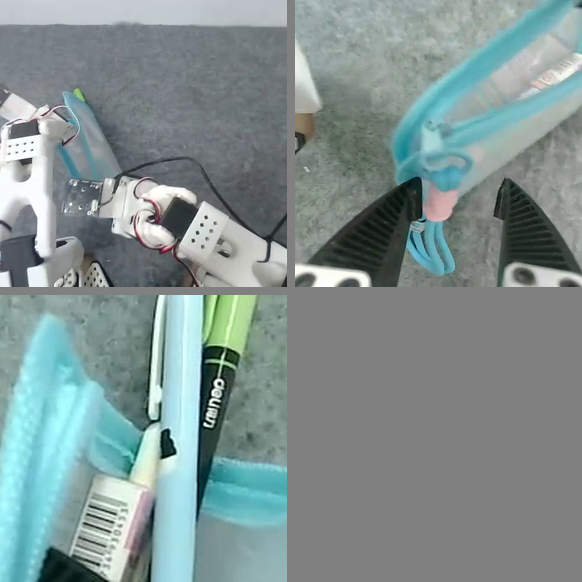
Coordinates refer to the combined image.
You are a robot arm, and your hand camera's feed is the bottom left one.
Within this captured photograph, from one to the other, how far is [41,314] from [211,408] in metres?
0.052

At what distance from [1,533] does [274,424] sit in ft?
0.367

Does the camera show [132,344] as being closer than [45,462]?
No

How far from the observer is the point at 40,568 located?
0.120m

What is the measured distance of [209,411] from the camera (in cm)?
17.5

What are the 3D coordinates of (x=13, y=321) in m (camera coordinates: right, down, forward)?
(-0.034, -0.031, 0.173)

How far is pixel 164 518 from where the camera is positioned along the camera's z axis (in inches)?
6.27

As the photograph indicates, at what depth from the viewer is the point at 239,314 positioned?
182mm

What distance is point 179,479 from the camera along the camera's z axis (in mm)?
163

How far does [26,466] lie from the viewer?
0.124 meters

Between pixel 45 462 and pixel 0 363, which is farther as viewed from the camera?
pixel 0 363

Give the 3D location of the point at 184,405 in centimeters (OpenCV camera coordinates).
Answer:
(1.0, -0.8, 16.6)

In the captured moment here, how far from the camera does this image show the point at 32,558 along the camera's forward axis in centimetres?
11.9

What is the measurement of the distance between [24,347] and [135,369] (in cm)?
3.2

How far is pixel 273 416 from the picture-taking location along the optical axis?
205 millimetres

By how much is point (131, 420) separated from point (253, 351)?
4.3cm
